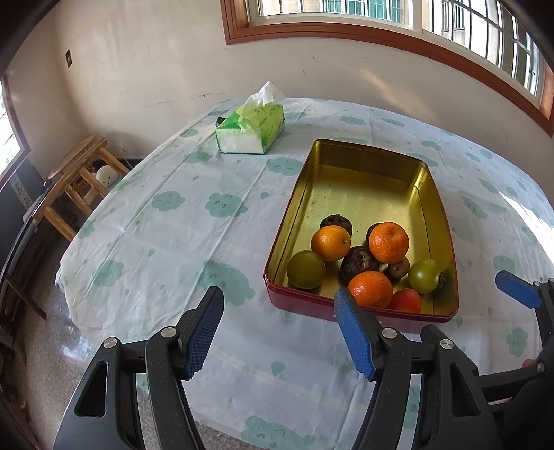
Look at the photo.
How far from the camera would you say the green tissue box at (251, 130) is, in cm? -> 32.7 centimeters
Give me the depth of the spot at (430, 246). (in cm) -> 21.5 centimeters
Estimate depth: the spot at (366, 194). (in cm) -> 27.9 centimeters
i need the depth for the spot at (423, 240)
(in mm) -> 224 millimeters
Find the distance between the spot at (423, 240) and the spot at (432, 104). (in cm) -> 70.1 centimeters
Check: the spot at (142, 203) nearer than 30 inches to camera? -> yes
